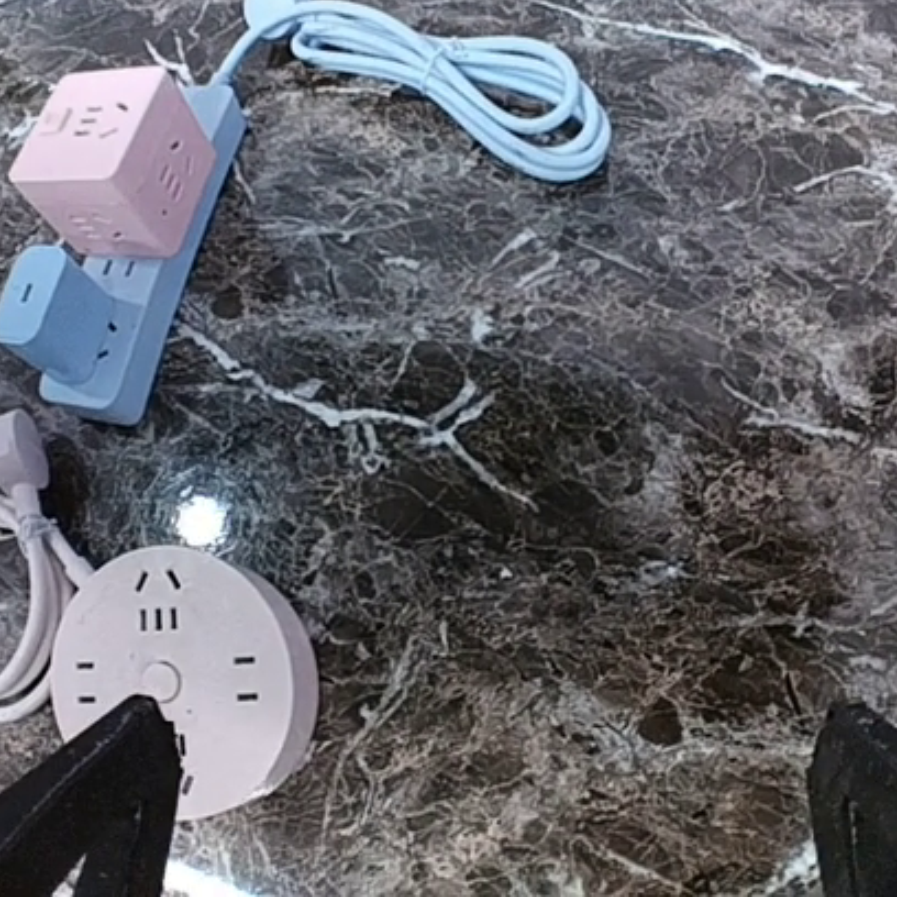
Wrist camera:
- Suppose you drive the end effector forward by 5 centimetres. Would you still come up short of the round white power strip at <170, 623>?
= yes
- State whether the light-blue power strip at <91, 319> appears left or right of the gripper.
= left
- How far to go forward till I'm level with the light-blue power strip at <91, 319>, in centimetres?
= 19.7
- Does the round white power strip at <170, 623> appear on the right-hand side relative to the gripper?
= no
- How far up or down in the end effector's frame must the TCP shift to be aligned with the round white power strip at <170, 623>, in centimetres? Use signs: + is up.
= -9.6
